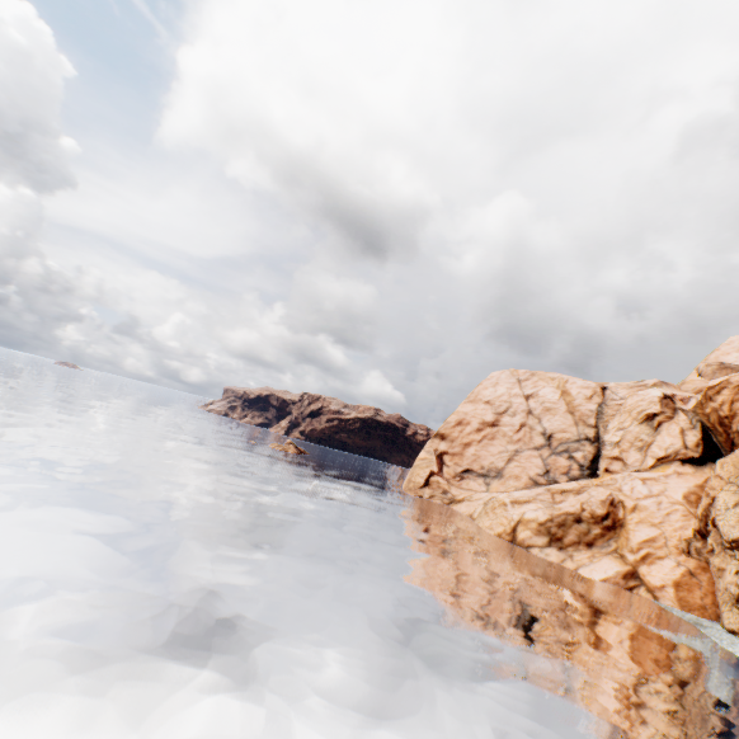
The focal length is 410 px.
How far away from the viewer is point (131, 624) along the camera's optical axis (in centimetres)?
1354

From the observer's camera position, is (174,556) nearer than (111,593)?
No

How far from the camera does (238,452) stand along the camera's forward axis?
62009 mm

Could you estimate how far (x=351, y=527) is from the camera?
3402cm

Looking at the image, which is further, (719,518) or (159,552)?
(719,518)

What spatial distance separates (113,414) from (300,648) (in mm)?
69294

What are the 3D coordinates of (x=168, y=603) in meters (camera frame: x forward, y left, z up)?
(15.29, 7.58, -8.83)

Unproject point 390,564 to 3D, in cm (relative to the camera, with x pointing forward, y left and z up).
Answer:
(2707, -136, -1290)

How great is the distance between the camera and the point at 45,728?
29.7 feet

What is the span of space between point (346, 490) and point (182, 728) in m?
42.8

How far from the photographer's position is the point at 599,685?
58.8 feet

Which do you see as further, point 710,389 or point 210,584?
point 710,389

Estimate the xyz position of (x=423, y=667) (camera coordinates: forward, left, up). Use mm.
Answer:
(15640, -2032, -11303)

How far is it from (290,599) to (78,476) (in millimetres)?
20023

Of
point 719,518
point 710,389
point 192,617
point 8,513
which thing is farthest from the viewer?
point 710,389

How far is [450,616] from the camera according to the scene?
21.0 m

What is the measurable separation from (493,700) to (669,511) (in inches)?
1461

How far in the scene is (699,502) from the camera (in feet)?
140

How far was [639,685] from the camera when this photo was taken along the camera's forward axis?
1885 centimetres

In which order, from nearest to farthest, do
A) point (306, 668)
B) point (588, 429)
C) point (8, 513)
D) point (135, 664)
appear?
1. point (135, 664)
2. point (306, 668)
3. point (8, 513)
4. point (588, 429)

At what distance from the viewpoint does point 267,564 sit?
21519 mm

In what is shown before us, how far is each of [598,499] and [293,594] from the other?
3841 cm

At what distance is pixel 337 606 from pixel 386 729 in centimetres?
729
